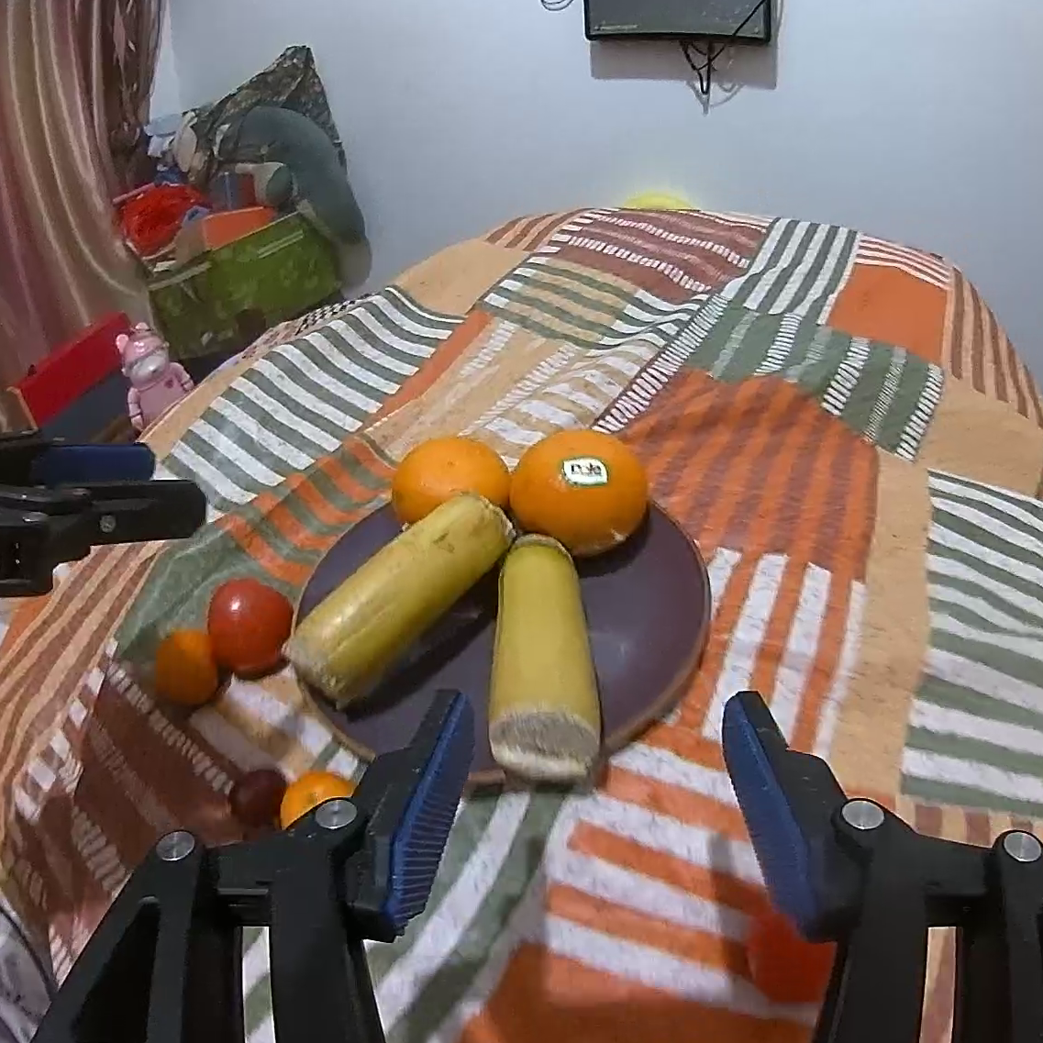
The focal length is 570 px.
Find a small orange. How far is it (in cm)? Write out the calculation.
Location: (577, 487)
Edge pixels: (521, 459), (642, 519)
Apparent size = √((642 - 521)² + (519 - 459)²) = 135 px
Physical size ≈ 6.4 cm
Distance = focal length × physical size / apparent size = 570 × 6.4 / 135 = 27.0 cm
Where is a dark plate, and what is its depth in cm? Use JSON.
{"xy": [644, 594], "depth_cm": 26.0}
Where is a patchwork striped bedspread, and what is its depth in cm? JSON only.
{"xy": [822, 400], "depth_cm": 38.0}
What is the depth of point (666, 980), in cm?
14.7
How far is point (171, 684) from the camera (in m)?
0.210
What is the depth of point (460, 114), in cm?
105.4
